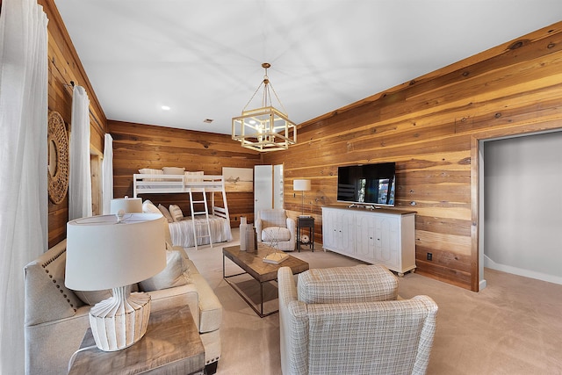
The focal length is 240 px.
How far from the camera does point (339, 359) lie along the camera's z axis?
1.16m

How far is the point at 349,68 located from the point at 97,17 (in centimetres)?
268

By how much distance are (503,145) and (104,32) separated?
17.3ft

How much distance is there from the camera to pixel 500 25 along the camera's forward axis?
90.7 inches

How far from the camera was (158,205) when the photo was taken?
5734mm

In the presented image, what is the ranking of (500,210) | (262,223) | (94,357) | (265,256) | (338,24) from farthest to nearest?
(262,223) → (500,210) → (265,256) → (338,24) → (94,357)

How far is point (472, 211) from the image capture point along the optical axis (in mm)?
2928

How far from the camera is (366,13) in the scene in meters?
2.11

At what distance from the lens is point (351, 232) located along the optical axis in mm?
4047

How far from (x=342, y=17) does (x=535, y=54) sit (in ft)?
6.96

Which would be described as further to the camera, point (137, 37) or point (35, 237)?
point (137, 37)

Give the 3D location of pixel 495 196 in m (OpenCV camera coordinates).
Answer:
(3.30, 0.13, 3.68)

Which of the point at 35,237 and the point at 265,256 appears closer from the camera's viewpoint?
the point at 35,237

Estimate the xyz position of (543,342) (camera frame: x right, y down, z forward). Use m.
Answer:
(2.17, 1.28, 1.98)

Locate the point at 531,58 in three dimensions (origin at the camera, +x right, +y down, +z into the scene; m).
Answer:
(2.62, -1.35, 2.51)

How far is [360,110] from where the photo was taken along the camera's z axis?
443 centimetres

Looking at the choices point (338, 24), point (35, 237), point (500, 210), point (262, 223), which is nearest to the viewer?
point (35, 237)

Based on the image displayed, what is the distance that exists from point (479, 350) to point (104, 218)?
2825 mm

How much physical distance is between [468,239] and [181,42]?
404 centimetres

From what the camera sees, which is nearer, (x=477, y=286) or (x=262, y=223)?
(x=477, y=286)

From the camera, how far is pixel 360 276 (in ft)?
4.29

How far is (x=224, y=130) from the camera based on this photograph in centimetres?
641

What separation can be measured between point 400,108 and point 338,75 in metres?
1.21
